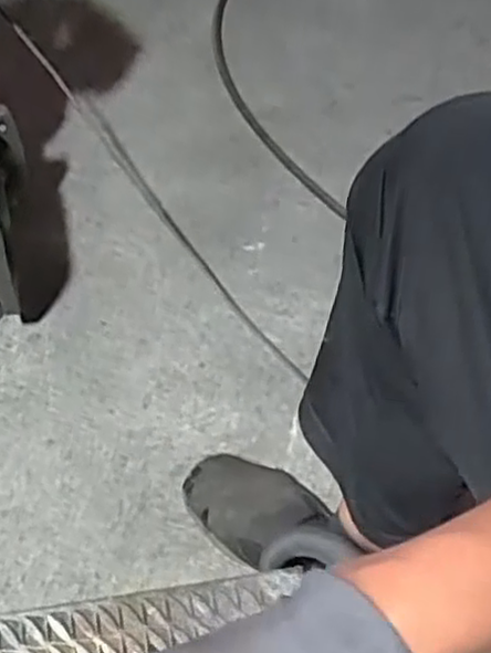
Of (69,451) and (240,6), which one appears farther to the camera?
(240,6)

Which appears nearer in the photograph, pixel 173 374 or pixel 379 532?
pixel 379 532

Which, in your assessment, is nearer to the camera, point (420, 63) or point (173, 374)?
point (173, 374)

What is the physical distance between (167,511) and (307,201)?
42.1 cm

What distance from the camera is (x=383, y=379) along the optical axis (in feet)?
1.701

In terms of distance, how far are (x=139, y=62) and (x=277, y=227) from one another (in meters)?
0.292

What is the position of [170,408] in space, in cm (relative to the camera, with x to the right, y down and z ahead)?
(-7.9, 8.8, 84.8)

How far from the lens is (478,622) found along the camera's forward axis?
0.974 feet

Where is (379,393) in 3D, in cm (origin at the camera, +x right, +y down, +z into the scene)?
(8.8, 4.5, 52.7)

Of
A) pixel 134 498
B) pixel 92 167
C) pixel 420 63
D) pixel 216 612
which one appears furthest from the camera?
pixel 420 63

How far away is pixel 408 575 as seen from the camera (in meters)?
0.304

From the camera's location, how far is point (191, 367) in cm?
88.3

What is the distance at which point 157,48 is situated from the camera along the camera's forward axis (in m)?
1.083

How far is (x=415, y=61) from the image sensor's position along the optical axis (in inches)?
43.63

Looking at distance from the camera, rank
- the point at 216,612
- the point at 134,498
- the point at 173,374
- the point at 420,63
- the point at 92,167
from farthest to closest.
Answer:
the point at 420,63
the point at 92,167
the point at 173,374
the point at 134,498
the point at 216,612

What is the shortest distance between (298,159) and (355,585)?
0.770 metres

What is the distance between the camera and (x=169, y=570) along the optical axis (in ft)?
2.450

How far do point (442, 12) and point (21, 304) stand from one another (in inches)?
27.28

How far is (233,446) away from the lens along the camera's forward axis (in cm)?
82.8

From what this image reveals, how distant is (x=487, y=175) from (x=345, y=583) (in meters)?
0.251

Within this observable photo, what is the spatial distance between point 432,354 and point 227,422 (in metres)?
0.400

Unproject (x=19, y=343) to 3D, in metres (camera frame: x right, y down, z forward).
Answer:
(-0.248, 0.020, 0.880)

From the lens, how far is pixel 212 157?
40.55 inches
